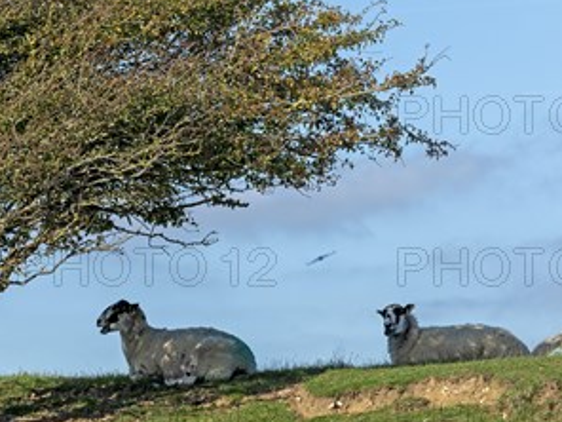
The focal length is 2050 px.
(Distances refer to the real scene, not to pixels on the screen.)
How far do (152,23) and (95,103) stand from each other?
2582 mm

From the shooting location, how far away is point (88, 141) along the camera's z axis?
130ft

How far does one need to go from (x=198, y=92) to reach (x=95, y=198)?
2949 millimetres

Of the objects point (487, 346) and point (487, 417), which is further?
point (487, 346)

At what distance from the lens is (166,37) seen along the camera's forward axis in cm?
4228

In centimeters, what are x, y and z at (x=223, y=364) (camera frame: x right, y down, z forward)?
(-125, 330, 4441)

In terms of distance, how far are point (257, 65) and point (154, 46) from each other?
2.15m

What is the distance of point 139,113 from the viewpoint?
133ft

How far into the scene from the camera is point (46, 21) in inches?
1623

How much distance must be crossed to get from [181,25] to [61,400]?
8542mm

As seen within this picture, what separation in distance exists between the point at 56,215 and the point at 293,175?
5.42 meters

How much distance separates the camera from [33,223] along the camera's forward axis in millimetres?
40389

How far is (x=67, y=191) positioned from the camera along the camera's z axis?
40.6 m

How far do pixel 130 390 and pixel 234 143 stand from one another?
20.9ft

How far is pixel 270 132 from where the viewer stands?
139 feet

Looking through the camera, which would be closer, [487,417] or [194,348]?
[487,417]

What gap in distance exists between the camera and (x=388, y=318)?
45.0 meters

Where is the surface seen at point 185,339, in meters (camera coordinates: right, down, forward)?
(-2.10, 2.81, 44.96)

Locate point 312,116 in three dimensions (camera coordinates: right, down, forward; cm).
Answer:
(66, -197, 4296)

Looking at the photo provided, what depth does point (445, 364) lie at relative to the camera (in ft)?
137
